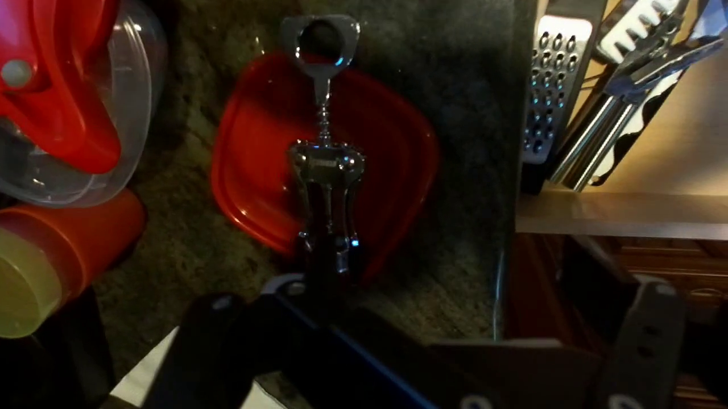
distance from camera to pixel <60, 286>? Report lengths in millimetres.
About 273 mm.
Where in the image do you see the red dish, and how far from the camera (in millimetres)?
<256, 148>, 314 mm
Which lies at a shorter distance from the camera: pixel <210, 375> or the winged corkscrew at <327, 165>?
Pixel <210, 375>.
